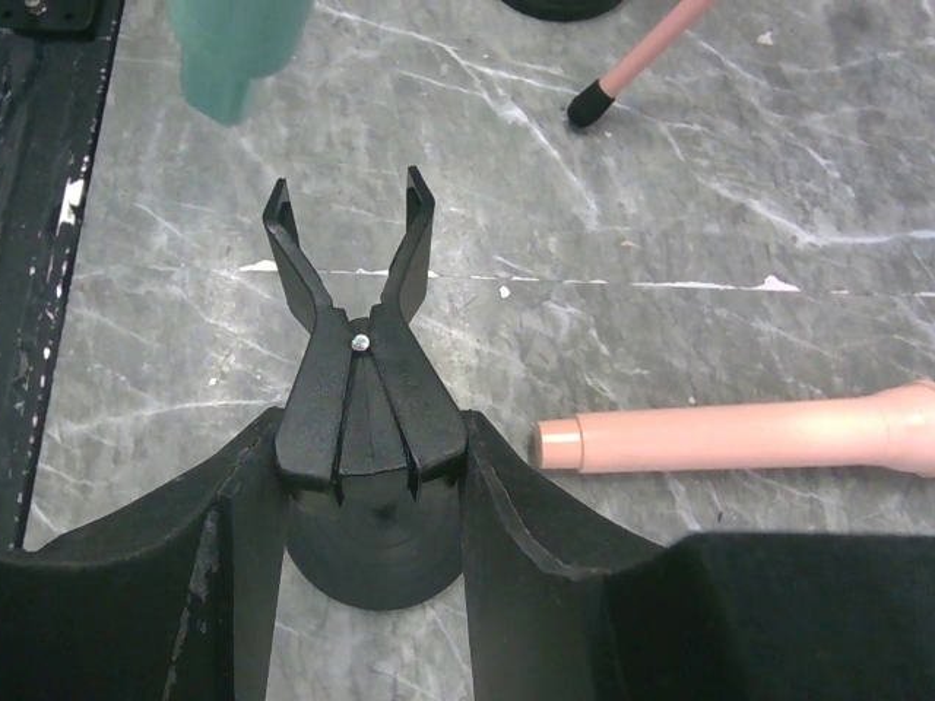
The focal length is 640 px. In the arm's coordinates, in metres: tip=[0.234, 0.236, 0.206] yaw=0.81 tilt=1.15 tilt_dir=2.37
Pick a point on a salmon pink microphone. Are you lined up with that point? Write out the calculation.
Salmon pink microphone: at (922, 430)
Where the gripper would land if lowered straight down: (374, 427)
Offset right in the image: about 0.267 m
Offset up in the image: about 0.024 m
Image right, in the arm's axes = (cos(yaw), sin(yaw)) = (cos(0.81), sin(0.81)) = (0.689, 0.724)
Image up, in the arm's axes = (-sin(yaw), cos(yaw)) = (-0.724, 0.689)
Move = offset right * image right + offset up * image up = 0.267 * (0.689, 0.724) + 0.024 * (-0.724, 0.689) = (0.167, 0.210) m
Goal = tip + move = (0.234, 0.236) + (0.167, 0.210) = (0.401, 0.446) m
Length of the move = sqrt(0.167^2 + 0.210^2) = 0.268 m
Lined up (within 0.02 m)? 0.268 >= 0.02, so no
